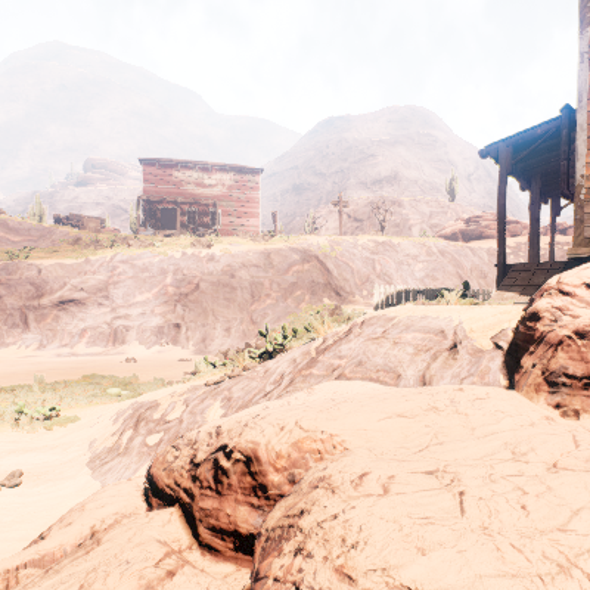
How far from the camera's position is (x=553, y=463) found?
2006 mm

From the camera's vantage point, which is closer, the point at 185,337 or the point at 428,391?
the point at 428,391

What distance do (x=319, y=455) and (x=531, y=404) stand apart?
1.61 m

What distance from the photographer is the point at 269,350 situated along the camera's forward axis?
26.4 ft

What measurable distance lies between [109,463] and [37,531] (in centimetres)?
162

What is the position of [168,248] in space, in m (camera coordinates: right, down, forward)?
(-7.16, -2.63, 28.59)

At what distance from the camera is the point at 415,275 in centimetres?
2749

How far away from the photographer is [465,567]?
51.2 inches

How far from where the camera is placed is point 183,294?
25.4 metres

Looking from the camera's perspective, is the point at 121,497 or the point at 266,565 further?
the point at 121,497

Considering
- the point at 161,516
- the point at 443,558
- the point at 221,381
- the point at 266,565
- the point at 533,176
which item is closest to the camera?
the point at 443,558

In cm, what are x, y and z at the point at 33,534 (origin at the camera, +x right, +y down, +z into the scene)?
(-275, 256, 520)

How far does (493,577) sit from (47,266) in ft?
94.1

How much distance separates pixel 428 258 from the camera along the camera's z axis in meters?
29.0

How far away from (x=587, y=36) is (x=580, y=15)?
15.6 inches

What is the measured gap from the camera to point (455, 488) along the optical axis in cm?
183

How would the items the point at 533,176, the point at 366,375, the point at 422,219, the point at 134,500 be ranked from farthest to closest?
the point at 422,219
the point at 533,176
the point at 366,375
the point at 134,500

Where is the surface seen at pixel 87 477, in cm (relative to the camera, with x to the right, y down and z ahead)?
(-281, 252, 670)

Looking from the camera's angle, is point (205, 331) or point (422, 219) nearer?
point (205, 331)

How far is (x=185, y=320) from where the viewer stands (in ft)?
80.2

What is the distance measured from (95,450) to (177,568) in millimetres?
5799

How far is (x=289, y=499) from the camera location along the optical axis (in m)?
2.14

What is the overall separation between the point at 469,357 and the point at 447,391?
4.07 ft
